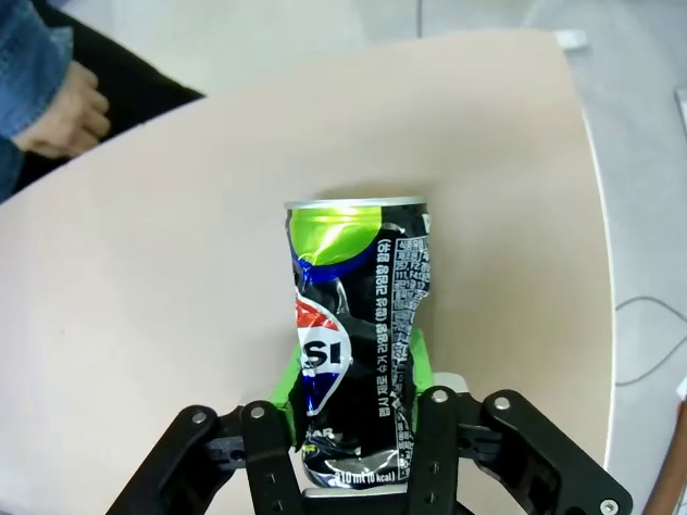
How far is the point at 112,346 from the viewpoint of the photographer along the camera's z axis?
19.6cm

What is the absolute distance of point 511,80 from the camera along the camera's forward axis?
0.487ft

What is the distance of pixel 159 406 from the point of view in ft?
0.643

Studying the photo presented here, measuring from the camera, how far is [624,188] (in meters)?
0.905

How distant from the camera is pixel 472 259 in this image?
0.529 ft

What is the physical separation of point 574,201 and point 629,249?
1.049 metres

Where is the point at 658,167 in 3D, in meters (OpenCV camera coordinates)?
(0.920, -0.269, 0.877)

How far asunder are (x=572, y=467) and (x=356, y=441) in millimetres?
73

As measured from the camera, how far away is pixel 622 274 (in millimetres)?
931

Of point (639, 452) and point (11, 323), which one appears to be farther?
point (639, 452)

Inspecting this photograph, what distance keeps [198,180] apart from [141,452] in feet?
0.558

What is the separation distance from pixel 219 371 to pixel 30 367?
168 millimetres

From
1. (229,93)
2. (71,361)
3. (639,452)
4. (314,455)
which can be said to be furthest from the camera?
(639,452)

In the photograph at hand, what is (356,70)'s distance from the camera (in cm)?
15.9

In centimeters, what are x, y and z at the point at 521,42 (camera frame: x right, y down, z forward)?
(7.9, -9.6, 14.6)

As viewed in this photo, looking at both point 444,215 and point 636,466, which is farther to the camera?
point 636,466

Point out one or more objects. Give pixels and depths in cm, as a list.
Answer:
- crumpled black can [360,336]: 12.2 cm

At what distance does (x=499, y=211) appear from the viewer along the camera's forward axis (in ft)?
0.515
